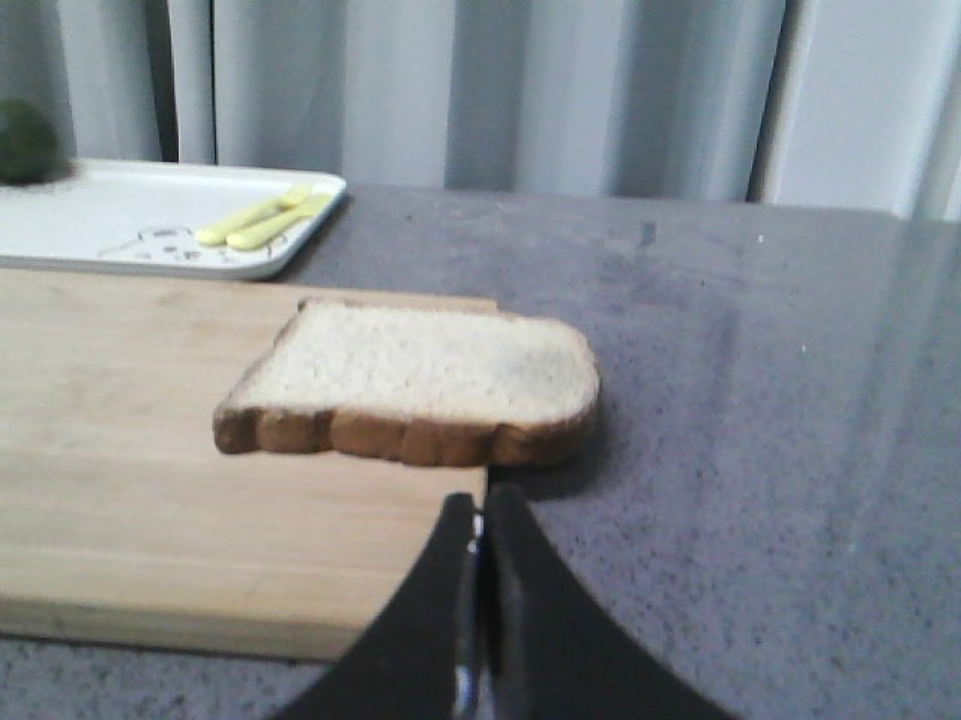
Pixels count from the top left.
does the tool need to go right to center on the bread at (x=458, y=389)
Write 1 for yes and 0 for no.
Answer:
0
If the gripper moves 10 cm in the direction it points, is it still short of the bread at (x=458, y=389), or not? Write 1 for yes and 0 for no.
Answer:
1
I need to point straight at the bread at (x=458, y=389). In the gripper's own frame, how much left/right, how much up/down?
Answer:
1.1 cm to the left; 4.5 cm down
